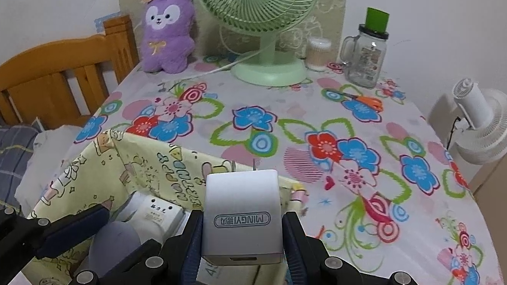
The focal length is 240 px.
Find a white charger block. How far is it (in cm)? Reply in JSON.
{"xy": [242, 214], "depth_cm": 10.8}
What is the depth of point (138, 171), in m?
0.225
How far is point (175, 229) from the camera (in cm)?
22.1
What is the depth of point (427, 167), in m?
0.305
